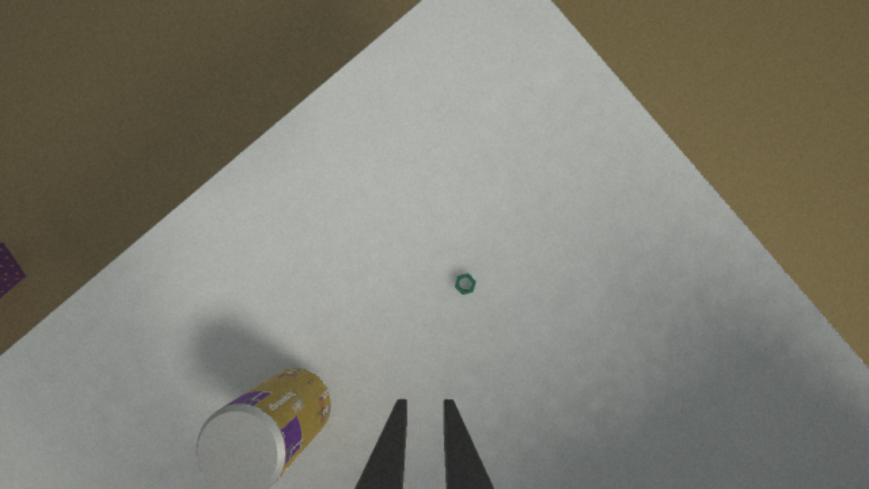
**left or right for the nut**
right

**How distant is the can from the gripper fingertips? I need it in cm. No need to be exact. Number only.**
25

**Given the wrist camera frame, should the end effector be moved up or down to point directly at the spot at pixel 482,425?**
down

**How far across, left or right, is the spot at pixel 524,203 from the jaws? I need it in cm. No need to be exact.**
10 to the right

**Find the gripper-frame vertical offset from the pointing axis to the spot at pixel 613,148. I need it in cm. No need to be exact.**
3 up

